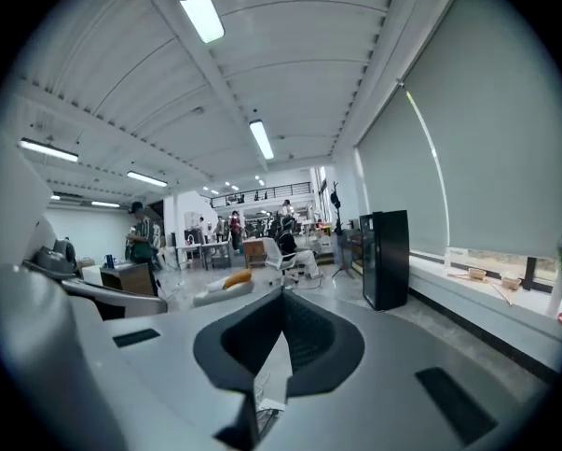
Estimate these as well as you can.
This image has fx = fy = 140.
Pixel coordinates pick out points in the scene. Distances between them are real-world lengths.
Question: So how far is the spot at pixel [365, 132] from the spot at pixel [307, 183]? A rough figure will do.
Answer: Best guess: 2.8 metres.

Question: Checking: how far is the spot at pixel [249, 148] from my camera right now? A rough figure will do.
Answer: It's roughly 2.9 metres from the lens.

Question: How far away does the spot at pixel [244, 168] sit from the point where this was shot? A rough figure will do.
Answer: Roughly 3.9 metres from the viewpoint.

